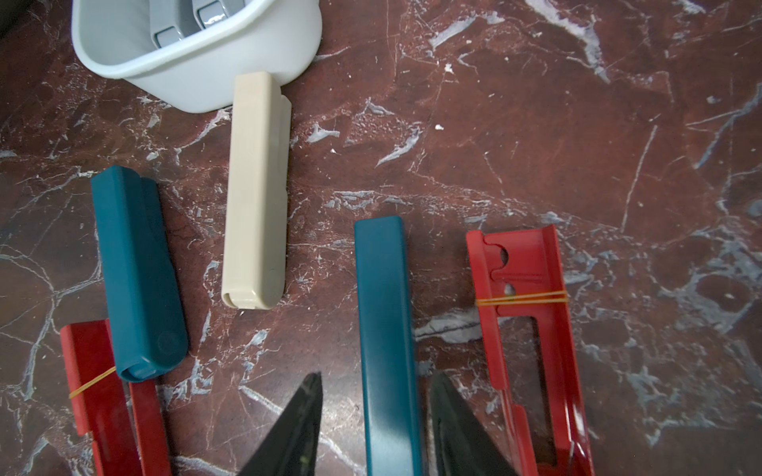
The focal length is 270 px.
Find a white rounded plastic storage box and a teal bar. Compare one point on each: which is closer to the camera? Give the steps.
White rounded plastic storage box: pixel (268, 38), depth: about 16.2 cm
Teal bar: pixel (390, 387), depth: about 13.1 cm
Compare the depths: 13.1 < 16.2
Closer: teal bar
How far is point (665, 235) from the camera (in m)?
0.142
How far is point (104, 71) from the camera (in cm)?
16.3
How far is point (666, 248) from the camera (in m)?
0.141
